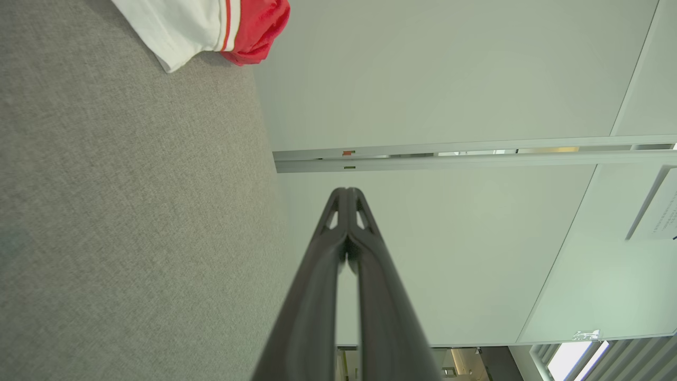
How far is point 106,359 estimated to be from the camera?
5.74 inches

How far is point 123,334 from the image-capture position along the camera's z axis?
0.16 m

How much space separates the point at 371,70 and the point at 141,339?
2.139 ft

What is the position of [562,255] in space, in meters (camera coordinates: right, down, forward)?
(0.795, 0.262, 0.886)

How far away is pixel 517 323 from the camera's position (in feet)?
3.39

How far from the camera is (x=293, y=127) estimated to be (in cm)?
73.3

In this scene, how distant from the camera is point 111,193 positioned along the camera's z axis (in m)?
0.15

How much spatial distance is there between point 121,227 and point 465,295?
3.684ft

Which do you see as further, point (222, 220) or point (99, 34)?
point (222, 220)

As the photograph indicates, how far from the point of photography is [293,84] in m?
0.68

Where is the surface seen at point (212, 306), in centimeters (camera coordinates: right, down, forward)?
(-12.1, 12.0, 24.6)

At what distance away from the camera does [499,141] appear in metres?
0.71

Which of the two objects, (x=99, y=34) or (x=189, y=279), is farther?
(x=189, y=279)

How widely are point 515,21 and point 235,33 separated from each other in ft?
2.13

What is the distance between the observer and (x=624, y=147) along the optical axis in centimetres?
70.0

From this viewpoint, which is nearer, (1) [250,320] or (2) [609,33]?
(1) [250,320]

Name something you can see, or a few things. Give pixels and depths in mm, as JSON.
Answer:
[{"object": "garment", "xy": [211, 26], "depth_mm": 191}]

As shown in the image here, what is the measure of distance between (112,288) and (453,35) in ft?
2.37
